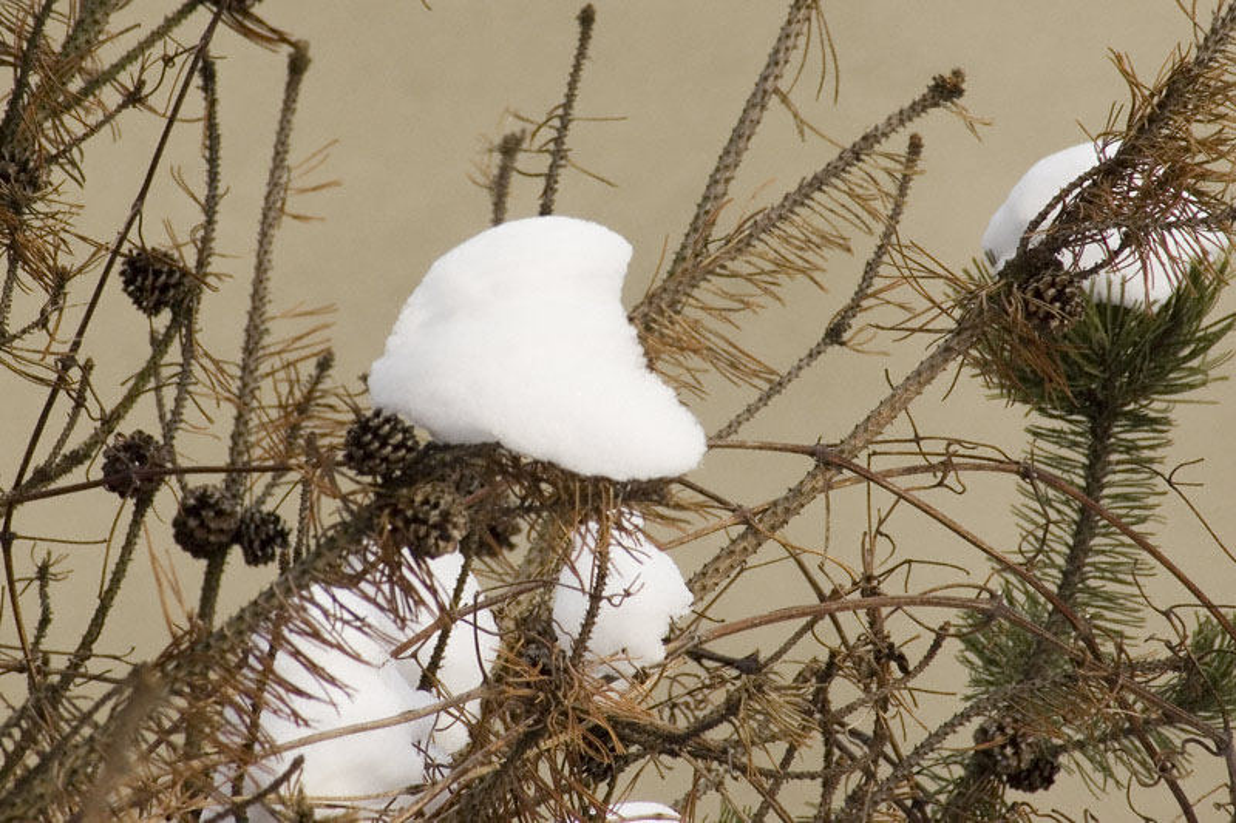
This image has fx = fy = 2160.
Query: how wide would u say the snow cap at pixel <536, 355> is
I need it in centimeters. Format: JSON
Result: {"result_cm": 16.2}
Query: Depth of the cluster of pine cones at pixel <427, 491> from the viewer (centimeters)? Format: JSON
Result: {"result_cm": 105.0}
Query: Figure out the length of the cluster of pine cones at pixel <427, 491>. I need it in centimeters. Format: JSON
Result: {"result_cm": 9.7}
Query: What's the grasp width for the small pine cone at pixel <427, 521> (centimeters)? Format: JSON
Result: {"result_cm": 4.0}
